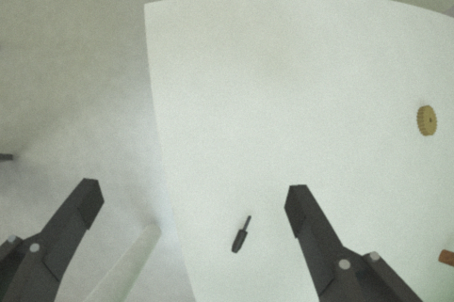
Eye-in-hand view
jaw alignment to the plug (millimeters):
40 to the right, 105 down
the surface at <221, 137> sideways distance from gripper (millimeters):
21 to the right
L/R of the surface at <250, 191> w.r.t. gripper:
right
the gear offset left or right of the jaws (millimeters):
339 to the right
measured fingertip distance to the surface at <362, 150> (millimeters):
232
